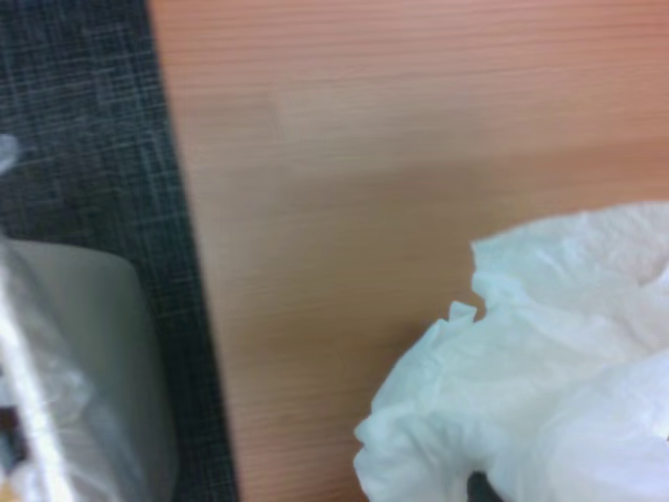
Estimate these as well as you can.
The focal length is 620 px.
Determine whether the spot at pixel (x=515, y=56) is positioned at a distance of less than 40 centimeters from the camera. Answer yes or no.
Yes.
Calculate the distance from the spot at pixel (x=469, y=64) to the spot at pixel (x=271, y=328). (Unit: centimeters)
Around 13.5 centimeters.
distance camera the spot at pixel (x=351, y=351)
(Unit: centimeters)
Around 25.3 centimeters.
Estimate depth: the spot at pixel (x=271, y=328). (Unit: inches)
Around 9.9 inches.
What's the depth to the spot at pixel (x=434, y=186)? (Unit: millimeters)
Around 257 millimeters.
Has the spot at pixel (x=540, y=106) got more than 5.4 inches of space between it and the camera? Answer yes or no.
Yes.
